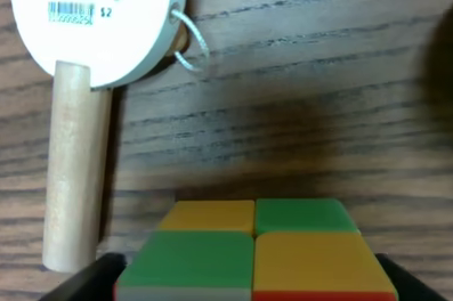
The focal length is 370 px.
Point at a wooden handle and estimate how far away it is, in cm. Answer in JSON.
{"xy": [80, 106], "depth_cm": 9.7}
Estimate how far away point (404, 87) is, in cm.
10.5
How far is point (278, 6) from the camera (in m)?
0.10
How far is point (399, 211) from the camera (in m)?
0.11
